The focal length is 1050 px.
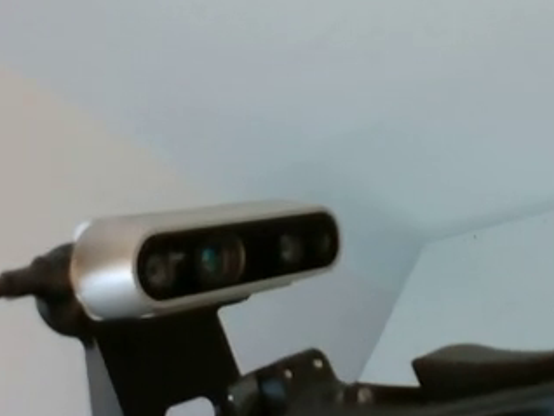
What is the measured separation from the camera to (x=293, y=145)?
116.9 cm

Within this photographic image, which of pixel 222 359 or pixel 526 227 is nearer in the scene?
pixel 222 359

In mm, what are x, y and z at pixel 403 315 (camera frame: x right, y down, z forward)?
(156, 133, 1297)

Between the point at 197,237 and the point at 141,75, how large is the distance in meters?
0.880

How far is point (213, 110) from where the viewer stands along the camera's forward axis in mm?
1172

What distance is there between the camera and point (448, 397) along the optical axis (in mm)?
243

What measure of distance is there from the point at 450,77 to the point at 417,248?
1.585ft

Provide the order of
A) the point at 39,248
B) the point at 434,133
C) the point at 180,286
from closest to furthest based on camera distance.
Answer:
the point at 180,286, the point at 434,133, the point at 39,248

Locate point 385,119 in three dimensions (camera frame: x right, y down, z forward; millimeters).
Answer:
(102, -84, 1000)

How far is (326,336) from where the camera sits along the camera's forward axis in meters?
1.441

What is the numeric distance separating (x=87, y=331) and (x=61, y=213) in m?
1.019

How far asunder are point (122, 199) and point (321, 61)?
0.445 m

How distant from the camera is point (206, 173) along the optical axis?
1.385 meters

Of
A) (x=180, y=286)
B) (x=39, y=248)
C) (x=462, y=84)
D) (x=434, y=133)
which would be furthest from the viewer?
(x=39, y=248)

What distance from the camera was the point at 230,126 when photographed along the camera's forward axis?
1.200m

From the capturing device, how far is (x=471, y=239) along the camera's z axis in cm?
121.5

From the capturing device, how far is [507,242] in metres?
1.118

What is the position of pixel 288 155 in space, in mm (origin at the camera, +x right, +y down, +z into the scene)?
(13, -59, 1208)

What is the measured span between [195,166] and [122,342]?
1.096 m

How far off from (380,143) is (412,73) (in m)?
0.172

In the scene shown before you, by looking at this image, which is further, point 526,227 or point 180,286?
point 526,227

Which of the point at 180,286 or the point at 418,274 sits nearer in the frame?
the point at 180,286

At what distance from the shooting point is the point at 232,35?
0.969 metres
